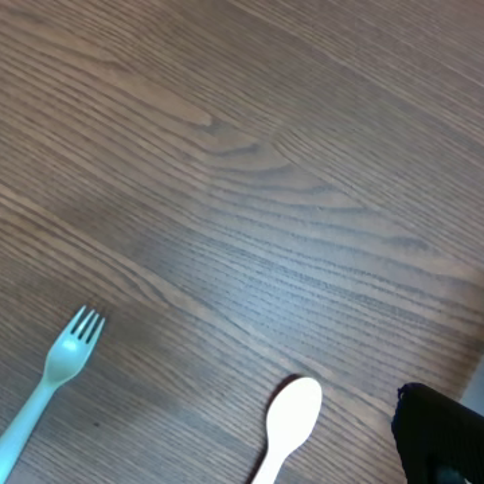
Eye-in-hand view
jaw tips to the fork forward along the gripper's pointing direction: 16.5 centimetres
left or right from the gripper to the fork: left
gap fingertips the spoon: 23.9 centimetres
